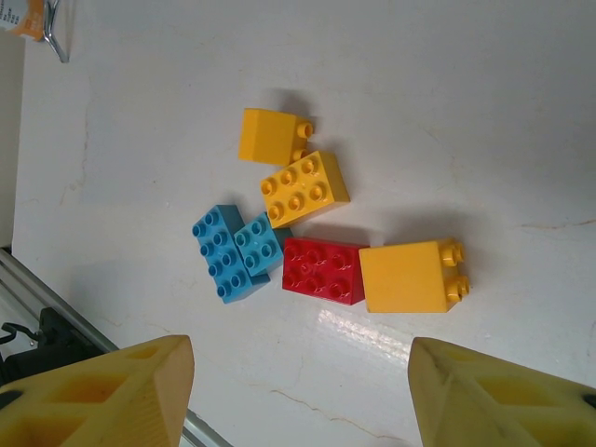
Is the yellow lego at <411, 277> thinner than 2 cm in width?
[A] Yes
[B] No
[B]
Compared with the yellow lego at <411, 277>, is the yellow brick at <274, 137> on the right or the left in the picture?
[A] right
[B] left
[B]
Left or right: which way does the blue lego at <214, 232> travel to reach the yellow lego at <411, 277> in this shot?
[A] left
[B] right
[B]
Depth check: is the yellow lego at <411, 277> closer to or farther from the camera than the blue lego at <214, 232> is? Choose closer or farther.
[A] closer
[B] farther
[A]
Looking at this image, is the yellow brick at <274, 137> too wide for a gripper whose fingers open to 7 cm?
[A] No
[B] Yes
[A]
Starting at the blue lego at <214, 232> in the picture, would you move down or up to reach the yellow brick at <274, 137>?
[A] up
[B] down
[A]
